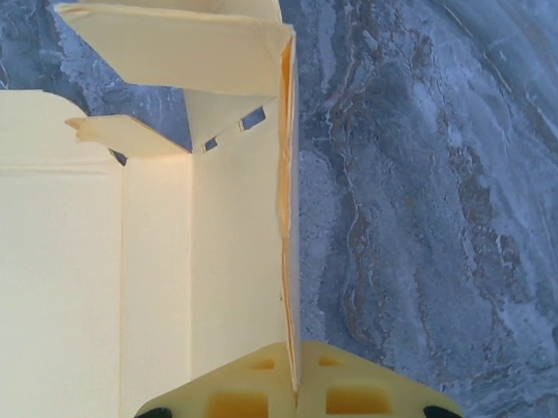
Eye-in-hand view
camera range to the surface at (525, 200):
0.296 m.
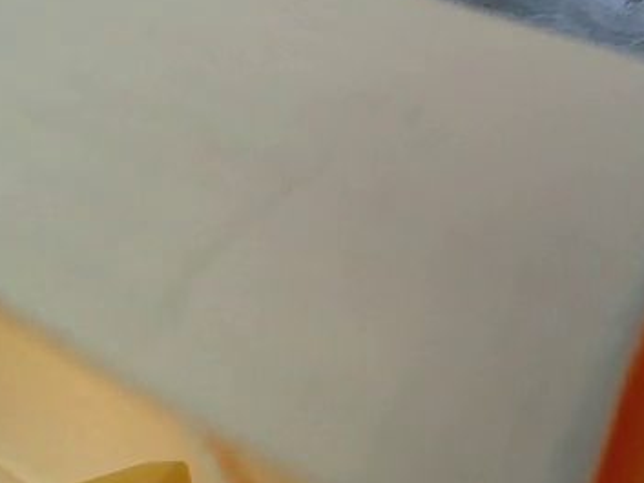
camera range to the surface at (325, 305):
0.106 m.
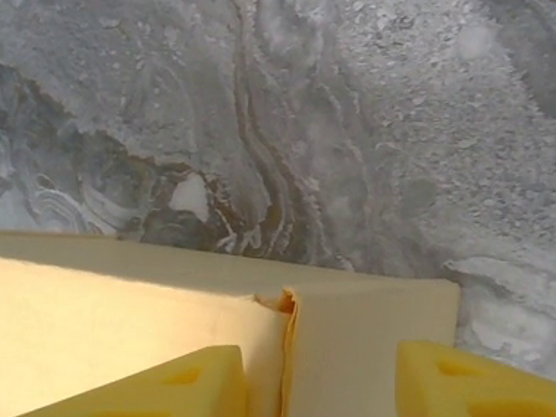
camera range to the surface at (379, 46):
0.202 m.
